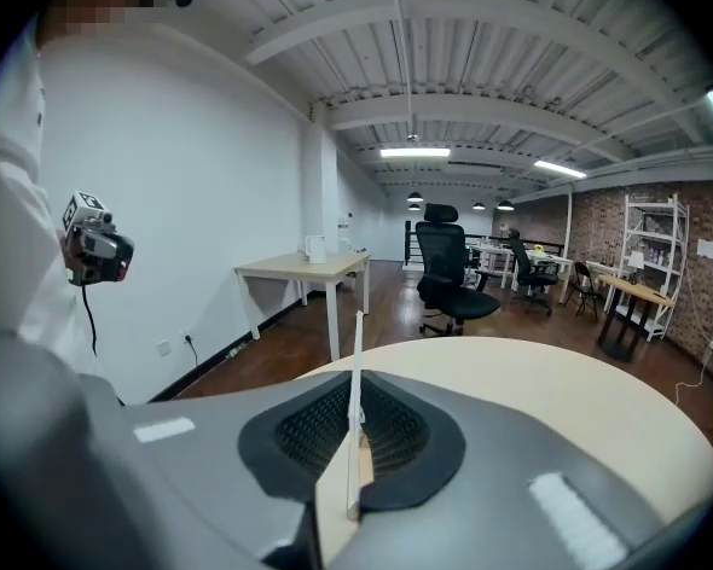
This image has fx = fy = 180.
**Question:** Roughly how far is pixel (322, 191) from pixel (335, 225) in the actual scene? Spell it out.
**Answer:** Fifty-nine centimetres

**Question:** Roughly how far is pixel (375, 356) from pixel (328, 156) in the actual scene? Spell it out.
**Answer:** Two hundred seventy-four centimetres

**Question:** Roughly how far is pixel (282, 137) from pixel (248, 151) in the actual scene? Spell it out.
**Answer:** Sixty centimetres

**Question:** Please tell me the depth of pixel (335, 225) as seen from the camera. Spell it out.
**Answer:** Two hundred seventy-one centimetres

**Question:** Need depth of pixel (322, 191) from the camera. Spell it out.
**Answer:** Two hundred twenty-two centimetres

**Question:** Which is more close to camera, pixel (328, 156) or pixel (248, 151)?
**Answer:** Pixel (248, 151)

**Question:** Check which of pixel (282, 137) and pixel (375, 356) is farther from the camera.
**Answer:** Pixel (282, 137)

